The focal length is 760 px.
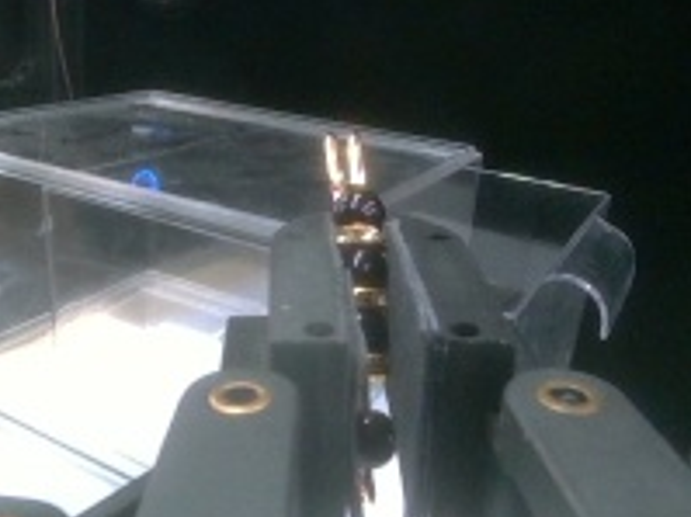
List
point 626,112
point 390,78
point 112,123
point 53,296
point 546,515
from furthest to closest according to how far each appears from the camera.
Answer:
point 390,78
point 626,112
point 112,123
point 53,296
point 546,515

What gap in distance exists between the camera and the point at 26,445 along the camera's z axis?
295 millimetres

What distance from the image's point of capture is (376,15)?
122.0 centimetres

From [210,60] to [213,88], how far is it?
52mm

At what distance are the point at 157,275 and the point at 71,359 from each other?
0.060 meters

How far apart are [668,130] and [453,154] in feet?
2.883

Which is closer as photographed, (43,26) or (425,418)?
(425,418)

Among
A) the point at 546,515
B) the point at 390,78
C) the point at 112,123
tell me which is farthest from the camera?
the point at 390,78

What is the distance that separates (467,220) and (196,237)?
14.2 centimetres

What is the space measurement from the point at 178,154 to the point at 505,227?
14.0 cm

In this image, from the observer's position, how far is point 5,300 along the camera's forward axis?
0.275 m

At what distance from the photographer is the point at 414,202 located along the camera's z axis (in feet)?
0.889

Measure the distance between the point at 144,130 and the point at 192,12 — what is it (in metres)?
1.135

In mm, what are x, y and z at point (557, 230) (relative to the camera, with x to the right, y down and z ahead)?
(85, -12, 313)

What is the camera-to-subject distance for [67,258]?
254 mm

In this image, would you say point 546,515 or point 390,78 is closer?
point 546,515

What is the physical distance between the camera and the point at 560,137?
115.1cm

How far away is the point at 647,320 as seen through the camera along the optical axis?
1.172 m

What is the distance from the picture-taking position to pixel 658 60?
1.066 meters

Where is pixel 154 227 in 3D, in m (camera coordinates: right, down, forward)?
(-0.060, -0.010, 0.232)

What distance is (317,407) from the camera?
80 millimetres

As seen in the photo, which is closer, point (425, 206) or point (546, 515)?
point (546, 515)

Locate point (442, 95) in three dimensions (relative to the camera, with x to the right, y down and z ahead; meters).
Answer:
(0.153, -0.261, 1.210)
